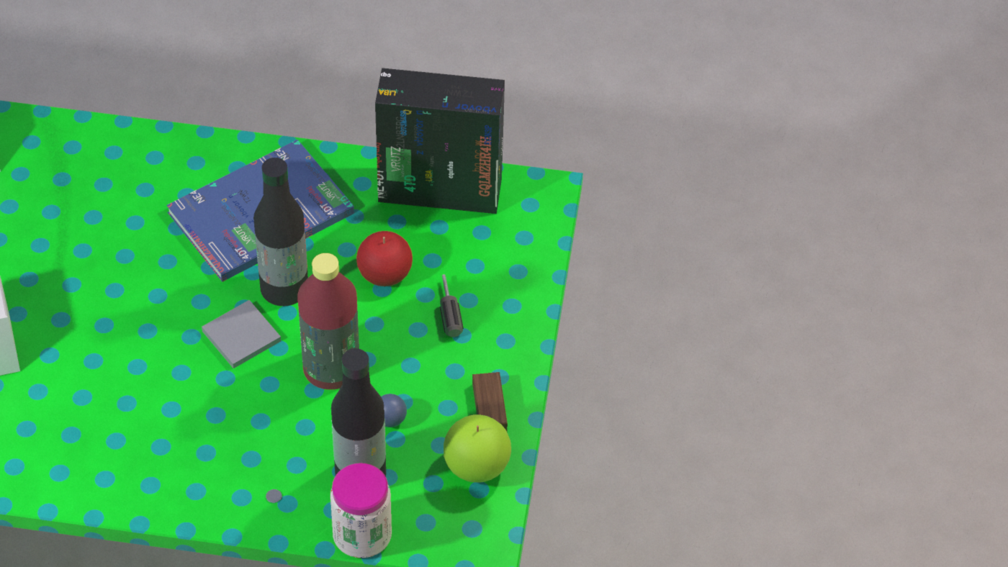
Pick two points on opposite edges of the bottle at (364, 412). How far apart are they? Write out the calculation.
Actual size ≈ 5.9 cm
Edge pixels: (331, 413), (383, 412)
Size in the image = √((383 − 331)² + (413 − 412)²) = 52 px
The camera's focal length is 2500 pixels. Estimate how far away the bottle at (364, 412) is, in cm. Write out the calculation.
Depth = focal length × actual size / size in the image = 2500 × 5.9 / 52 = 283.7 cm
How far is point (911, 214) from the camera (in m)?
4.11
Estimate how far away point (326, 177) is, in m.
3.18
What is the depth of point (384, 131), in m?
3.06
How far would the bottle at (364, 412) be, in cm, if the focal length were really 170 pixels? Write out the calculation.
Depth = focal length × actual size / size in the image = 170 × 5.9 / 52 = 19.3 cm
